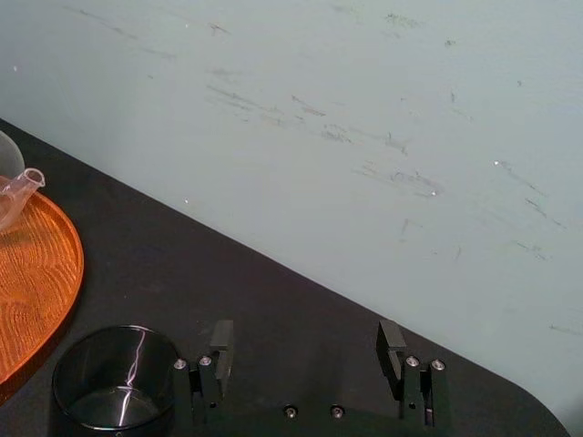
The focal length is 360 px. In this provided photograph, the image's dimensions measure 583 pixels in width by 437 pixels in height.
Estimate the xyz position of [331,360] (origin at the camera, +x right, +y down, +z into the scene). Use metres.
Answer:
(0.035, 0.128, 0.336)

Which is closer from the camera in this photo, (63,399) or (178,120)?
(63,399)

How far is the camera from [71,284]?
0.296 meters

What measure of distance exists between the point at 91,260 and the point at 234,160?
0.602ft

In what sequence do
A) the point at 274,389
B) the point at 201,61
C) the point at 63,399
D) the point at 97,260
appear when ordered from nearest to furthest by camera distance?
the point at 63,399 → the point at 274,389 → the point at 97,260 → the point at 201,61

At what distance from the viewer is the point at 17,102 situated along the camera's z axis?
1.613 feet

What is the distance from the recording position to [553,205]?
1.103 feet

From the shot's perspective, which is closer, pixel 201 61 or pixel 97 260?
pixel 97 260

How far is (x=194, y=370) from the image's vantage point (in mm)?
148

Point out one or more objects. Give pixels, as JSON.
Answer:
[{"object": "glass", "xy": [114, 378]}]

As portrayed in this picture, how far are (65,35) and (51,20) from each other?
2.3 centimetres

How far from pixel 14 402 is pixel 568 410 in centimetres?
52.9

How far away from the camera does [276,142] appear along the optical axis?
0.397 meters

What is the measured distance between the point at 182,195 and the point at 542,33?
40.3 centimetres

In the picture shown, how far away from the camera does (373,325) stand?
1.335 feet

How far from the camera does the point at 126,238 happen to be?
0.381 meters

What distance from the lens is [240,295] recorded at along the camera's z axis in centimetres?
37.0

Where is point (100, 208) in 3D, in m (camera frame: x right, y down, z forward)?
(-0.224, -0.019, 0.414)
